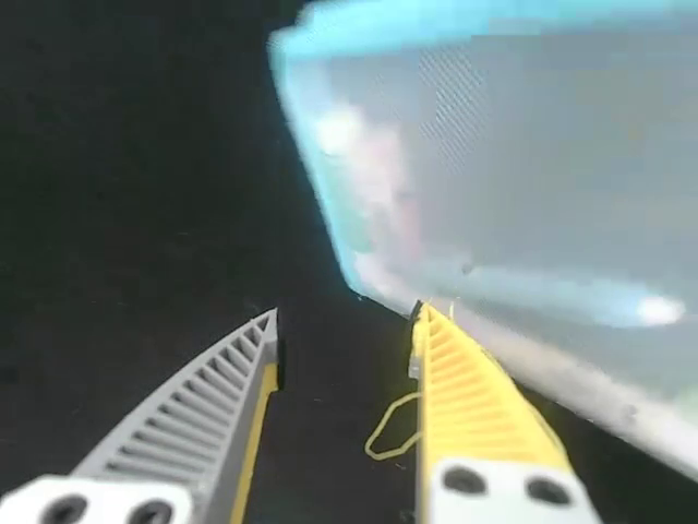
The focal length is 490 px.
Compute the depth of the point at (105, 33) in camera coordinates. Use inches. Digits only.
10.8
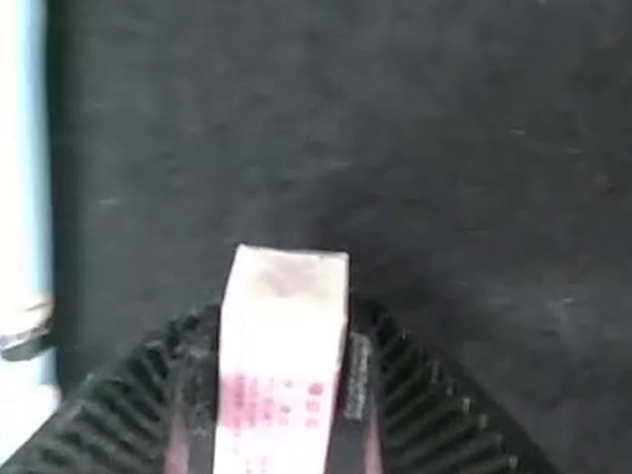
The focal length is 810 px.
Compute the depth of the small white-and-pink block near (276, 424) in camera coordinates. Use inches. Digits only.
4.9
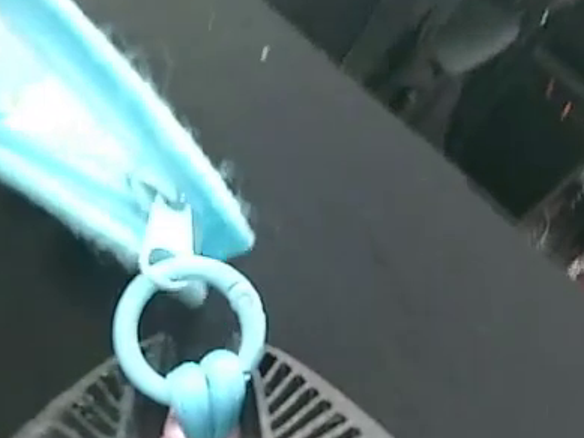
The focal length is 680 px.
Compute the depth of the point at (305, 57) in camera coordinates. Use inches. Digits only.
18.5
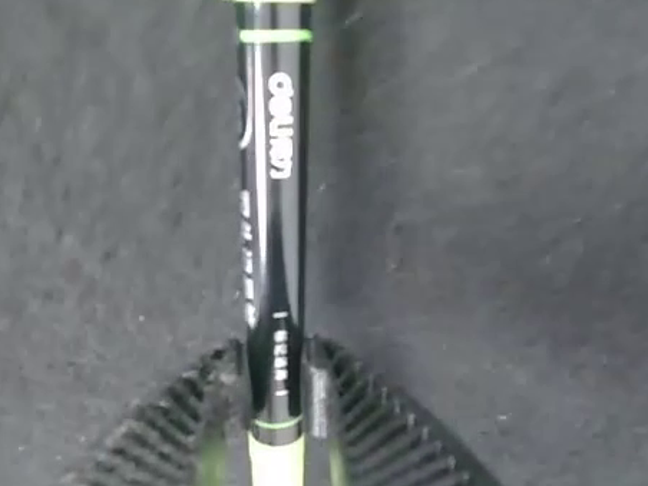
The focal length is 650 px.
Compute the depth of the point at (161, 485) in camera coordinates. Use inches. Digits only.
3.5
